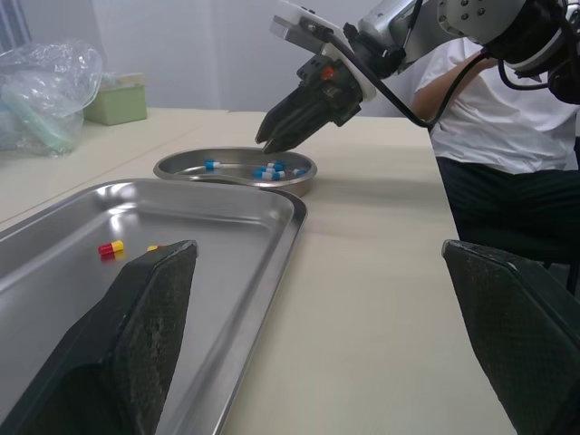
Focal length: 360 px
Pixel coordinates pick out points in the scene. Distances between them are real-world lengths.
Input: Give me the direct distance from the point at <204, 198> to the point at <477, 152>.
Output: Approximately 105.3 cm.
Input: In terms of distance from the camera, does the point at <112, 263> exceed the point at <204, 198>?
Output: No.
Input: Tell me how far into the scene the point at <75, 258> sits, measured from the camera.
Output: Estimated at 27.4 cm.
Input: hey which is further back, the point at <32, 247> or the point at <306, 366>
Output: The more distant is the point at <32, 247>.
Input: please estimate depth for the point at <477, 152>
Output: 113.1 cm, roughly.
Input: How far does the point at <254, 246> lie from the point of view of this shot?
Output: About 28.2 cm.
